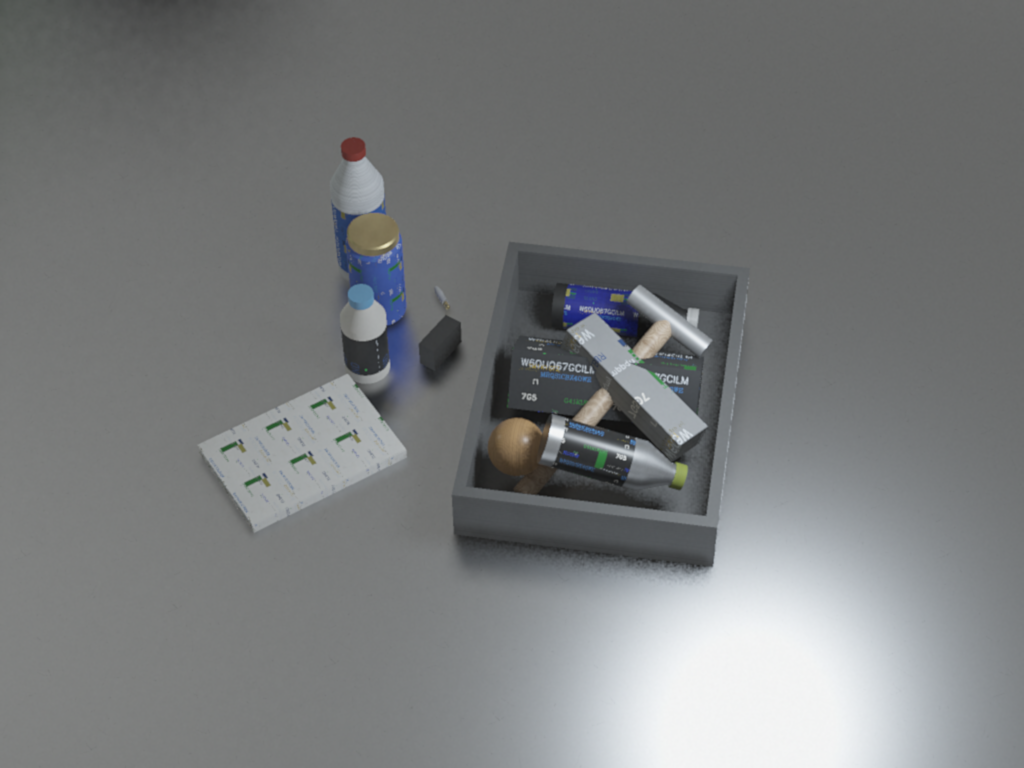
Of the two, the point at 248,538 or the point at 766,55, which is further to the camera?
the point at 766,55

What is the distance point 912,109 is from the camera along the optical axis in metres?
2.941

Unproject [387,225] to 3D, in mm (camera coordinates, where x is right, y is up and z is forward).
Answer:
(-151, 192, 2610)

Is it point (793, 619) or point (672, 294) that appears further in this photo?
point (672, 294)

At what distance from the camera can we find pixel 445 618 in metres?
2.412

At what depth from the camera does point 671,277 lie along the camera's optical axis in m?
2.666

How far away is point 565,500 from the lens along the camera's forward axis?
2.423m

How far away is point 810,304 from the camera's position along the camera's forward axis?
2711 mm

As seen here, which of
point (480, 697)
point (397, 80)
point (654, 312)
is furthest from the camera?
point (397, 80)

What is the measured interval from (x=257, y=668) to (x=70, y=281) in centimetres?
64.8

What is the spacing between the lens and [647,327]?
2.638 meters

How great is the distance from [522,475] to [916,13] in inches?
39.44

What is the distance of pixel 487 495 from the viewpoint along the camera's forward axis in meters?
2.428

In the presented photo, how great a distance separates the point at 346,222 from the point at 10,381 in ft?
1.493

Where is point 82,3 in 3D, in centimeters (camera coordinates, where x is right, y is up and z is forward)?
(-61.8, 54.7, 310.4)

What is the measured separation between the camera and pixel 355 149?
8.525 feet

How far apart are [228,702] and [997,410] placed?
97.9cm
